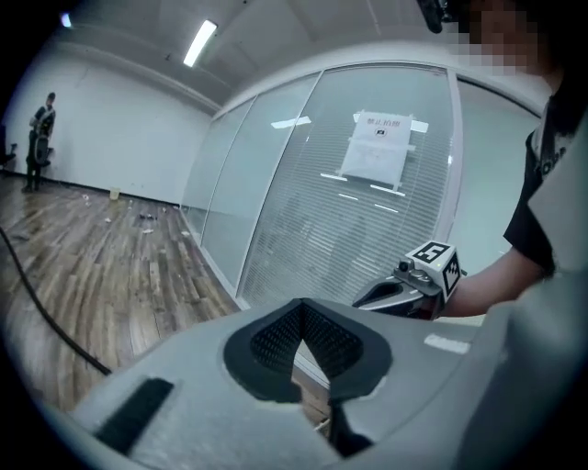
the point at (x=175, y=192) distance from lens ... 2715mm
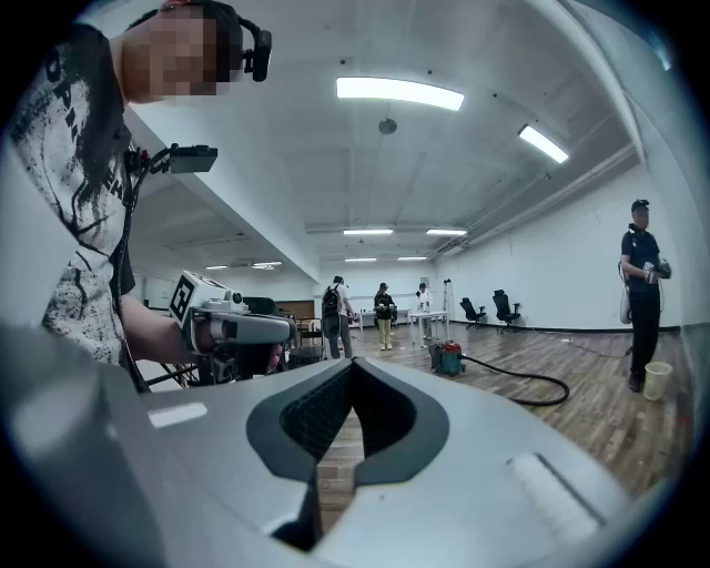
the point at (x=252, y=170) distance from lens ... 1946mm
